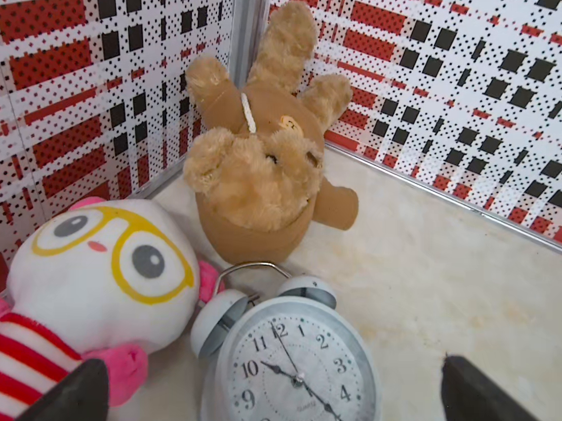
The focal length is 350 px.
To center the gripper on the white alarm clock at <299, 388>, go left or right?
right

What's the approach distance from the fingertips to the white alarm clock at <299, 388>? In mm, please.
around 74 mm

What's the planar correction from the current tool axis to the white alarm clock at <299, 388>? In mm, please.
right 17 mm / down 116 mm

